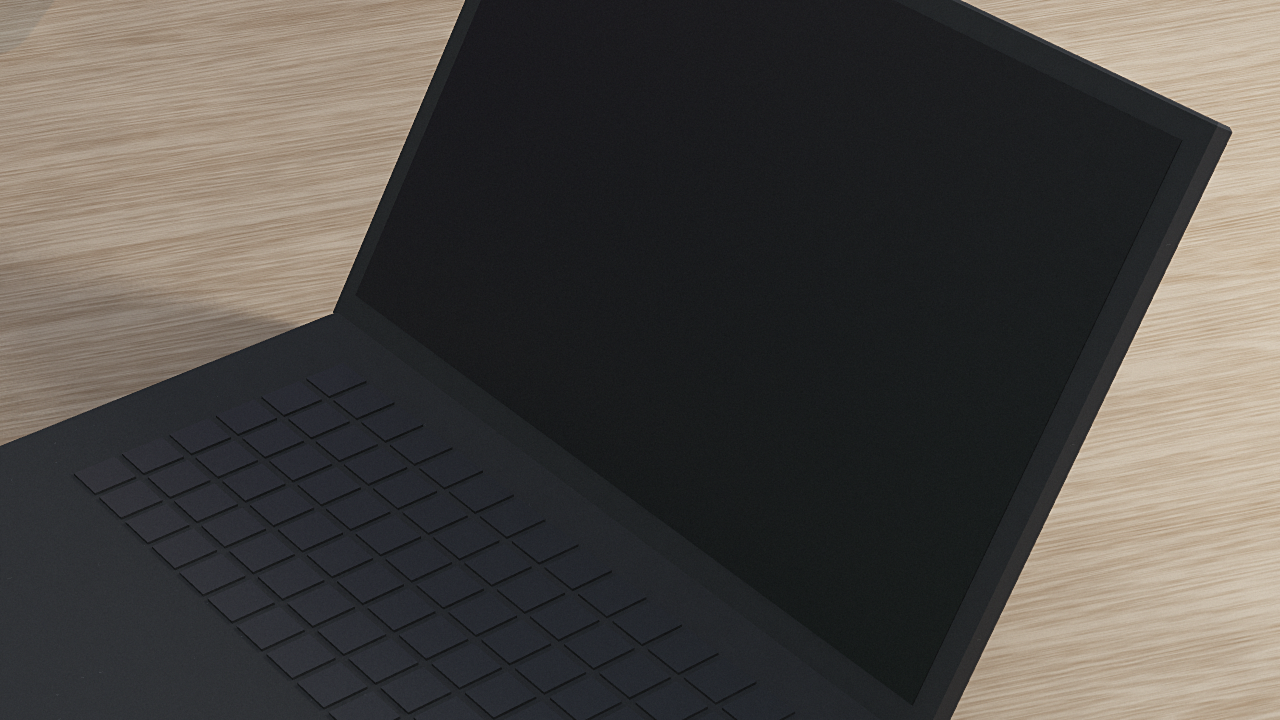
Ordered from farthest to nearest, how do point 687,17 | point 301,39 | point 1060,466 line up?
point 301,39 > point 687,17 > point 1060,466

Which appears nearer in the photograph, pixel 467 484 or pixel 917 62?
pixel 917 62

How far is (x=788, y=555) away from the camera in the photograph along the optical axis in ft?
3.013

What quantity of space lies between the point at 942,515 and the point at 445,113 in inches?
11.48

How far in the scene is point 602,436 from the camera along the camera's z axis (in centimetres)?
98.7

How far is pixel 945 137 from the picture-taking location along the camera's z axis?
90.3cm

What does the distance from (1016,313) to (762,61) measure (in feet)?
0.478

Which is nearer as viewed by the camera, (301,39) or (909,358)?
(909,358)

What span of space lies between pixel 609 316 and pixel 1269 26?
1.456 ft

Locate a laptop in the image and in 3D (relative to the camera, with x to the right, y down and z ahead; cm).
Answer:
(632,388), at (-0.3, 1.0, 98.0)

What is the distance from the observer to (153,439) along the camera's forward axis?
1031 millimetres

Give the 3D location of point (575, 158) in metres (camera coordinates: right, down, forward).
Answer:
(-0.023, -0.071, 1.020)

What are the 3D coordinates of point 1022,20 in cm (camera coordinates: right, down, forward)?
(17.4, -15.4, 131.5)

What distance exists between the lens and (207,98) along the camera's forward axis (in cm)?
128.5

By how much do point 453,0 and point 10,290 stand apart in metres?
0.302

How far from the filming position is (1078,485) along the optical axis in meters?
1.002

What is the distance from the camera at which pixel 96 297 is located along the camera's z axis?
1141mm

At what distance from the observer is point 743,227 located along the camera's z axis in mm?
957
